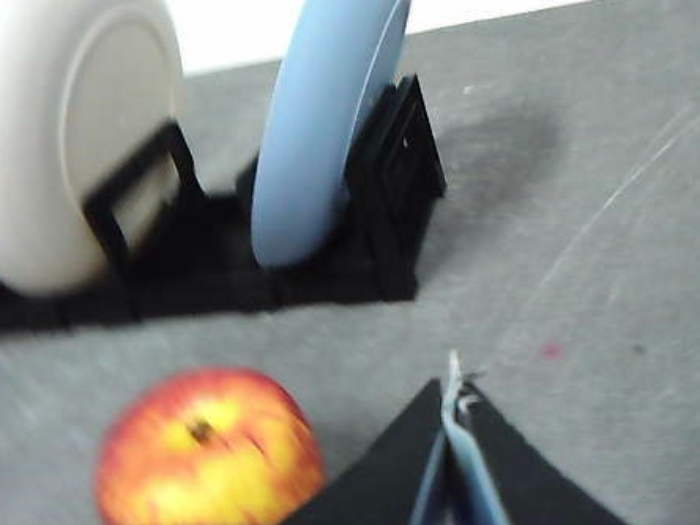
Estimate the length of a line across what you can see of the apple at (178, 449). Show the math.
True span ≈ 6.9 cm
Edge pixels: (102, 451), (318, 447)
Span in pixels = √((318 − 102)² + (451 − 447)²) = 216 px
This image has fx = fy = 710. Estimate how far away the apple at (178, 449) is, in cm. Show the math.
Distance from the camera = focal length × true span ÷ span in pixels = 710 × 6.9 ÷ 216 = 22.7 cm
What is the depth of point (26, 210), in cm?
33.8
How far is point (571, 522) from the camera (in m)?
0.082
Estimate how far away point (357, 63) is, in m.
0.298
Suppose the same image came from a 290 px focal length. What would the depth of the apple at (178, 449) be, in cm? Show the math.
Distance from the camera = focal length × true span ÷ span in pixels = 290 × 6.9 ÷ 216 = 9.3 cm
